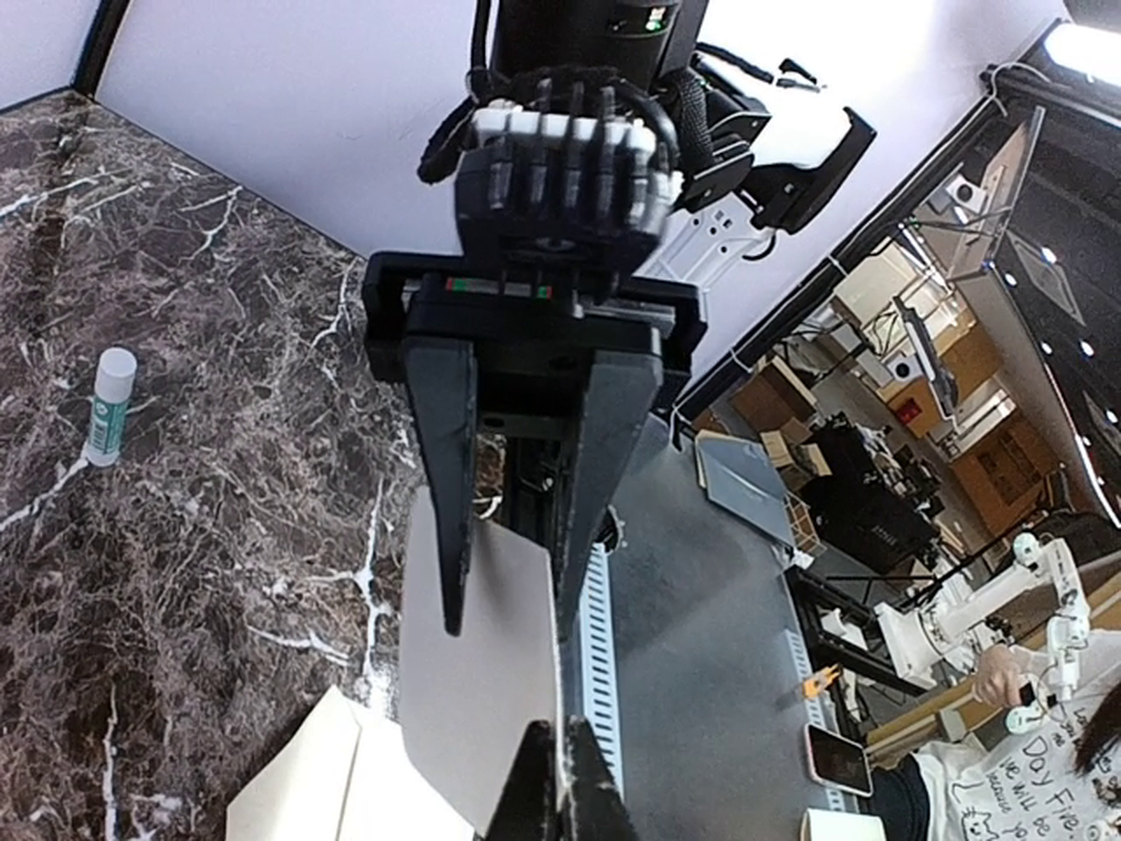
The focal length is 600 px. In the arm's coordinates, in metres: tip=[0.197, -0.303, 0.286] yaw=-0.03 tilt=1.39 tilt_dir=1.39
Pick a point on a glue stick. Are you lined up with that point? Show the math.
Glue stick: at (118, 363)
Going straight down, the gripper lands: below the picture
Gap right in the picture: about -0.171 m
Gap up in the picture: about 0.205 m
Picture right, in the arm's axes = (cos(yaw), sin(yaw)) = (cos(-0.03), sin(-0.03)) = (1.000, -0.030)
Picture up, in the arm's axes = (-sin(yaw), cos(yaw)) = (0.030, 1.000)
Move = gap right * picture right + gap up * picture up = -0.171 * (1.000, -0.030) + 0.205 * (0.030, 1.000) = (-0.165, 0.210) m
New position = tip + move = (0.197, -0.303) + (-0.165, 0.210) = (0.032, -0.093) m
Length of the move = sqrt((-0.165)^2 + 0.210^2) = 0.267 m
Lined up (within 0.02 m)? 0.267 >= 0.02, so no
